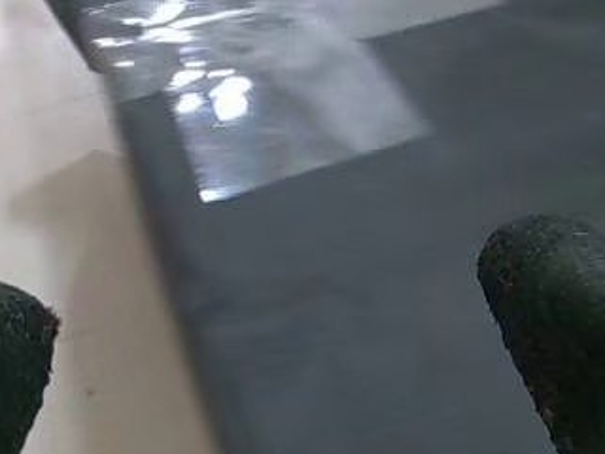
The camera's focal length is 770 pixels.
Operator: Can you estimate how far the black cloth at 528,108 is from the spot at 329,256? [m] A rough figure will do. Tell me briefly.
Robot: The distance from the spot at 329,256 to the black cloth at 528,108 is 0.09 m.
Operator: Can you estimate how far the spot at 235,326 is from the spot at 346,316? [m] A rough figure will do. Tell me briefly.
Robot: The distance from the spot at 346,316 to the spot at 235,326 is 0.03 m.
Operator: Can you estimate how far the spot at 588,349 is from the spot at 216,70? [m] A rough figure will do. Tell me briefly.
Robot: The distance from the spot at 216,70 to the spot at 588,349 is 0.18 m.
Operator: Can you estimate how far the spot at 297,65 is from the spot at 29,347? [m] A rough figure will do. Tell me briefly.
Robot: The distance from the spot at 29,347 to the spot at 297,65 is 0.17 m.
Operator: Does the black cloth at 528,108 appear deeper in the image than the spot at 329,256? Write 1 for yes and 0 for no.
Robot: 1
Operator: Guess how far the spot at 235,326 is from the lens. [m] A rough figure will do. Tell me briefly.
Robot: The spot at 235,326 sits 0.19 m from the camera.
